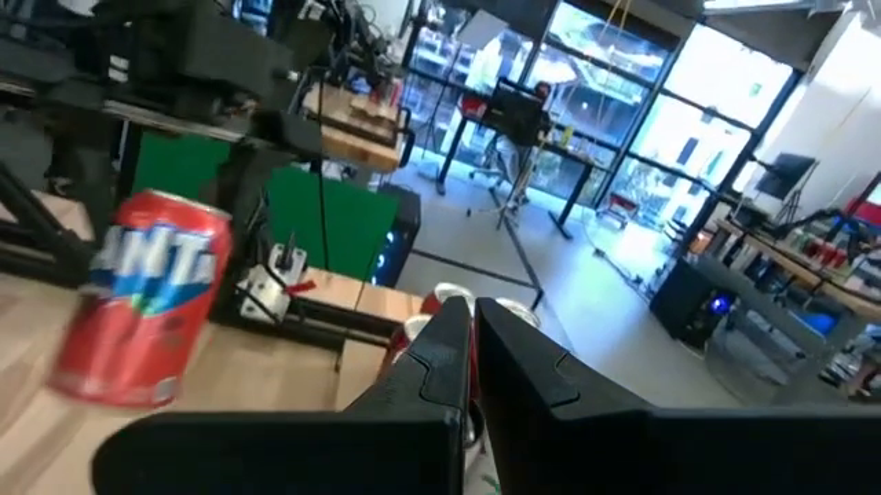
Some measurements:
Q1. How long is it, the red can at x=147, y=290? Report lengths in inches. No need to be exact. Reply in plain English.
A1. Lengthwise, the red can at x=147, y=290 comes in at around 5 inches.

